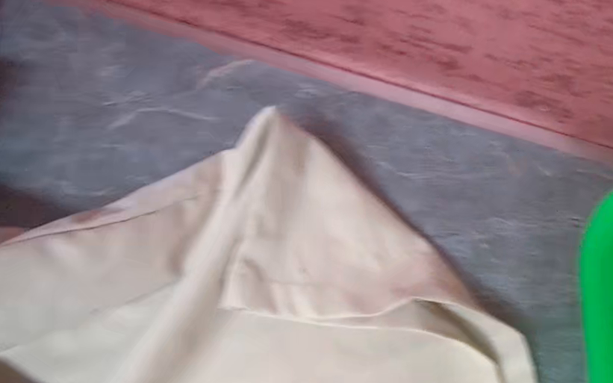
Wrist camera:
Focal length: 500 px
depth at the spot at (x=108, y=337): 0.355 metres.
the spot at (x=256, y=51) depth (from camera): 0.462 metres.
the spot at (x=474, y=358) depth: 0.299 metres.
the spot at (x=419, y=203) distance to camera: 0.369 metres.
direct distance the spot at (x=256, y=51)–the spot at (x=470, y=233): 0.233 metres.
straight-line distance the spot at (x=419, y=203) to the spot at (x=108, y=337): 0.216 metres.
